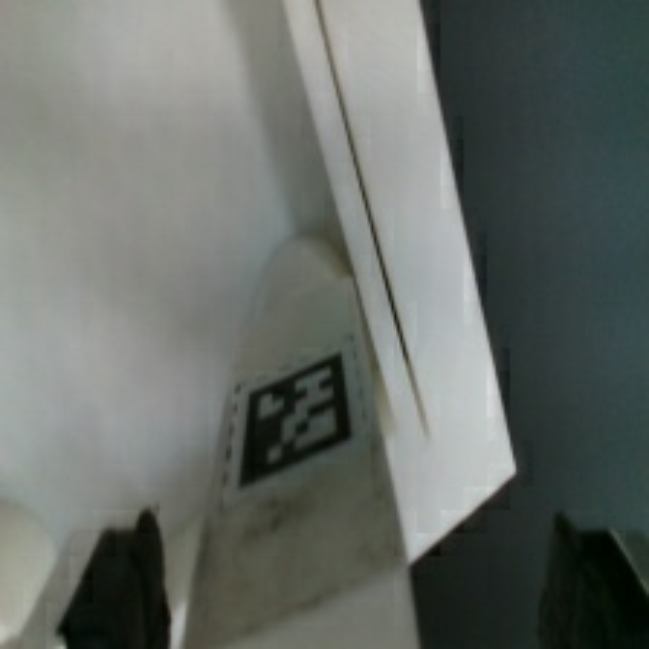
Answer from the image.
<question>Camera distance of point <505, 389>? Use a full sentence.</question>
<answer>The photo places point <505, 389> at a depth of 0.161 metres.</answer>
<question>Camera distance of point <563, 575>? Use a full sentence.</question>
<answer>The photo places point <563, 575> at a depth of 0.080 metres.</answer>
<question>Camera distance of point <346, 207>? Use a full sentence.</question>
<answer>The photo places point <346, 207> at a depth of 0.113 metres.</answer>
<question>Camera distance of point <172, 88>? Use a full sentence.</question>
<answer>The photo places point <172, 88> at a depth of 0.128 metres.</answer>
